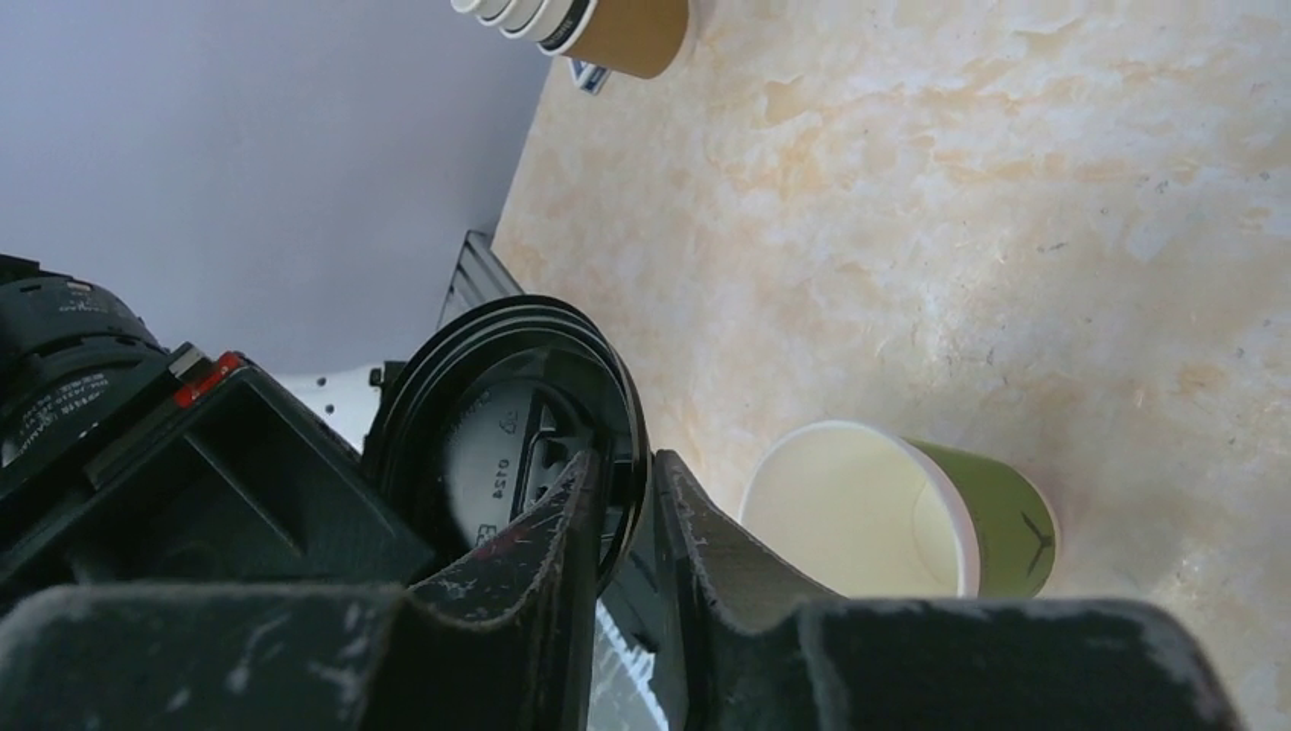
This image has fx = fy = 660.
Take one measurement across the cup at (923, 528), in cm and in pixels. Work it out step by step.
Physical size: about 11.6 cm
Endpoints: (751, 482), (1053, 563)
Size in the image = sqrt((1053 - 751)^2 + (563 - 482)^2) = 313 px
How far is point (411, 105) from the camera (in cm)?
65.4
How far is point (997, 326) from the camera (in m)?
0.29
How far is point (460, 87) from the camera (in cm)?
66.6
